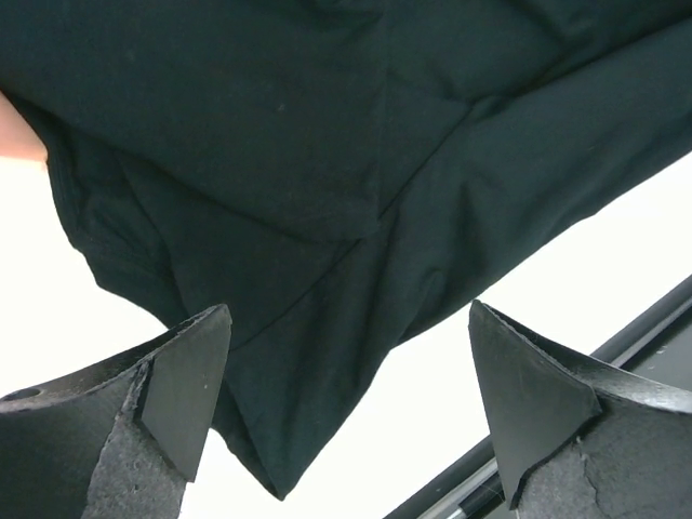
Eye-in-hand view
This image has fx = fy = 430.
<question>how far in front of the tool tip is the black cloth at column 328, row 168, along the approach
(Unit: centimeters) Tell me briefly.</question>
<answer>12.0 centimetres from the fingertips.</answer>
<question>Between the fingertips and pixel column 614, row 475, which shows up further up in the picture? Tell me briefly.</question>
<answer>The fingertips are further up in the picture.</answer>
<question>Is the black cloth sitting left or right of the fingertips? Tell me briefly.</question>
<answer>Left, as far as I can tell.</answer>
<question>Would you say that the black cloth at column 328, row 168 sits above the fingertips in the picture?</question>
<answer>Yes.</answer>
